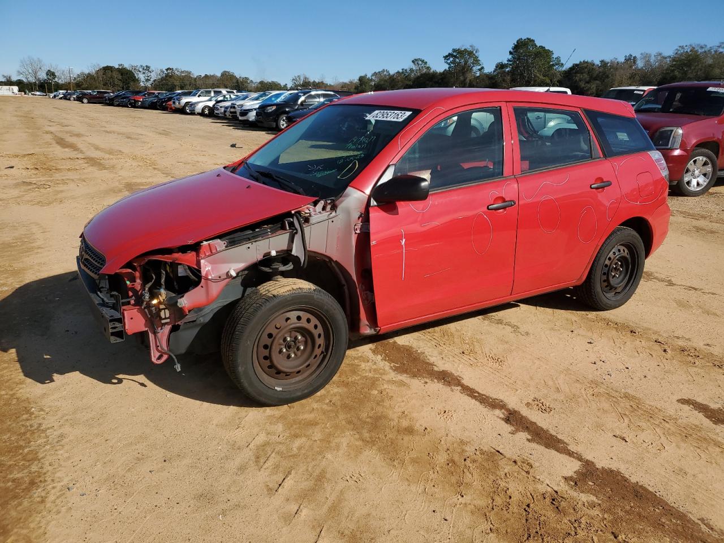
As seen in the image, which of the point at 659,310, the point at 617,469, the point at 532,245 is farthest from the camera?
the point at 659,310

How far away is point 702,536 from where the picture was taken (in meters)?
2.58

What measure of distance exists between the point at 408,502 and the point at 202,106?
3523cm

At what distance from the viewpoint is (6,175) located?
11.1 metres

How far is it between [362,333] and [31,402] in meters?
2.17

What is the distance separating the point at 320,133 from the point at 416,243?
1372 mm

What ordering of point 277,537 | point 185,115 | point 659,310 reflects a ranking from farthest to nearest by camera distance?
point 185,115 > point 659,310 > point 277,537

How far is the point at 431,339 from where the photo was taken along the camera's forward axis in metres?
4.44

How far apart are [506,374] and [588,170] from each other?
1800 millimetres

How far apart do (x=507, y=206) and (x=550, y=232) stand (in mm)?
526

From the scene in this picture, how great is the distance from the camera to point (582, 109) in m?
4.55

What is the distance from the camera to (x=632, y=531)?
2594mm

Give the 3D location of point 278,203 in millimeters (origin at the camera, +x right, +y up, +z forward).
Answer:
(-518, 423, 3367)

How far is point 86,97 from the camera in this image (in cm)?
5591

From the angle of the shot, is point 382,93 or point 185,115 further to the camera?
point 185,115

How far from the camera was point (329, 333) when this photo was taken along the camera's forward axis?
3.49 m

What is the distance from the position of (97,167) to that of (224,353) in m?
10.8

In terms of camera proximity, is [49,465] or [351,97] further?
[351,97]

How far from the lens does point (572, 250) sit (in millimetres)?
4418

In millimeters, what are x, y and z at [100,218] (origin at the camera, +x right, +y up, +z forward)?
(-1832, 371, 3809)

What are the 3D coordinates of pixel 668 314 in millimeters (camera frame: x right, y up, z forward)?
(2851, -398, 5051)

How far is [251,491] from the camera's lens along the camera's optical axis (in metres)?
2.79

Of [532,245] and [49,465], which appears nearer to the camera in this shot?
[49,465]
